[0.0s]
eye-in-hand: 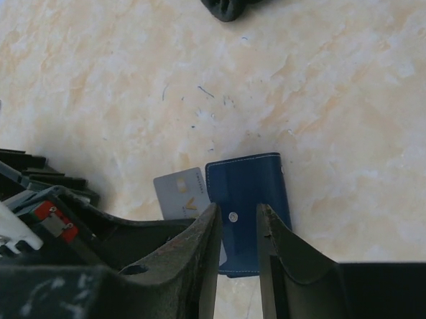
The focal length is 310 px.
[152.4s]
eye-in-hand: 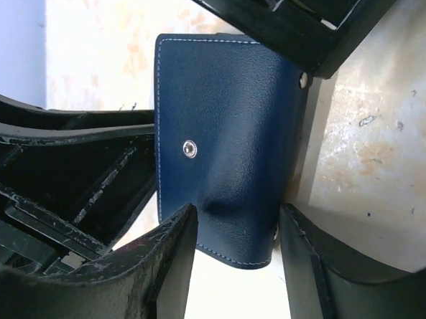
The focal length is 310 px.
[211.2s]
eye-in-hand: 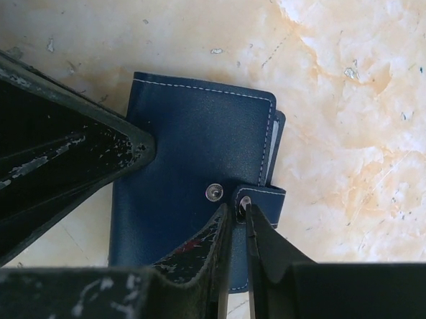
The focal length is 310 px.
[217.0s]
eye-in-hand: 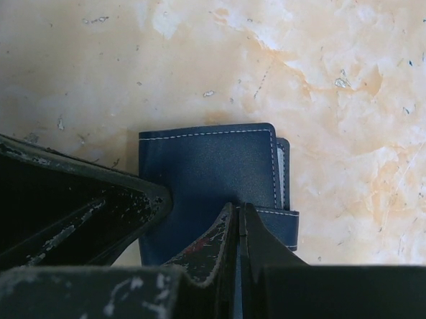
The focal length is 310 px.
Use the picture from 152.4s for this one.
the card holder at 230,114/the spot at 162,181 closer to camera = card holder at 230,114
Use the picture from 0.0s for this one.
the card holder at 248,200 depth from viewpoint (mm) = 272
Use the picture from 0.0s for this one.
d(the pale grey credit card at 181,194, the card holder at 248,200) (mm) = 62
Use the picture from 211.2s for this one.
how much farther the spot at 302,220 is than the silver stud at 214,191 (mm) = 39
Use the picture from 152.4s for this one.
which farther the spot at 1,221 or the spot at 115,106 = spot at 115,106
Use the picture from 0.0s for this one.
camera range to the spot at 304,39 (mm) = 278
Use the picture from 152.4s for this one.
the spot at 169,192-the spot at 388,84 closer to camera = spot at 388,84
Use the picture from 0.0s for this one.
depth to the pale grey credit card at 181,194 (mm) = 247
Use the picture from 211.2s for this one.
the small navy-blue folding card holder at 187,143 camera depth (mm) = 147
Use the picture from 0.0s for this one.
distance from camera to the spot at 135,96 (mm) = 383
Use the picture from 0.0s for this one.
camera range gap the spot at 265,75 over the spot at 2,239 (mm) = 156
